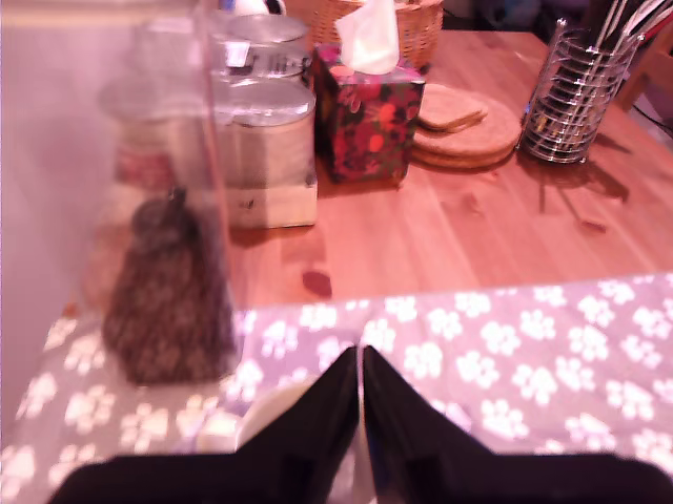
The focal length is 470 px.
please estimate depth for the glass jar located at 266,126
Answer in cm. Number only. 41.7
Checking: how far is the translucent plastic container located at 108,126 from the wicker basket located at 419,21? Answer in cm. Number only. 66.1
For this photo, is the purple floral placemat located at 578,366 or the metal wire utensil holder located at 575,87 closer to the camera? purple floral placemat
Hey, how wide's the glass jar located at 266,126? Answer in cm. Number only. 8.0
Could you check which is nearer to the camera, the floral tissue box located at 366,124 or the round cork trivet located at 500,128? floral tissue box
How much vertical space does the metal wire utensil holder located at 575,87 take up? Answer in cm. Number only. 14.6
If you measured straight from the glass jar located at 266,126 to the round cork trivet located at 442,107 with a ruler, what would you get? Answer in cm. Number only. 29.6
